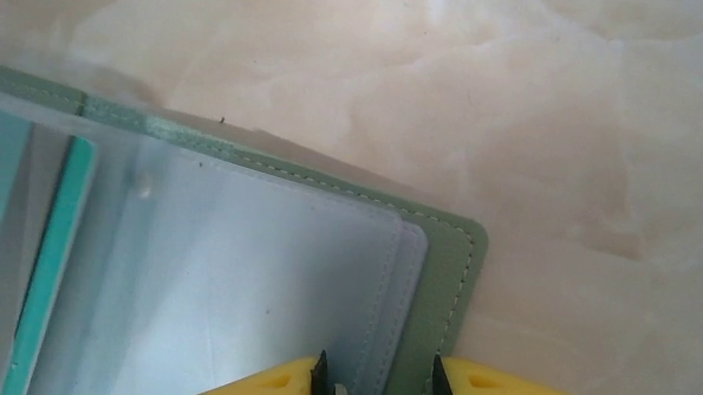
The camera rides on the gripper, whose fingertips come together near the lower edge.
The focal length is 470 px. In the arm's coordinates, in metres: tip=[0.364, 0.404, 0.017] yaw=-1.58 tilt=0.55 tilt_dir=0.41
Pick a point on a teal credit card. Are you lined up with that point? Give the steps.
Teal credit card: pixel (72, 177)
Spot straight below the gripper: (384, 377)
Gap right in the image ≈ -0.075 m
Gap up in the image ≈ 0.043 m
Image right, in the arm's axes = (cos(yaw), sin(yaw)) = (cos(-1.58), sin(-1.58)) = (-0.009, -1.000)
Image up, in the arm's axes = (-sin(yaw), cos(yaw)) = (1.000, -0.009)
Move = gap right · image right + gap up · image up = -0.075 · (-0.009, -1.000) + 0.043 · (1.000, -0.009) = (0.044, 0.075) m
New position = tip + move = (0.364, 0.404) + (0.044, 0.075) = (0.408, 0.479) m
Length of the move = √(0.044² + 0.075²) = 0.087 m
Lined up (within 0.02 m)? 0.087 ≥ 0.02, so no
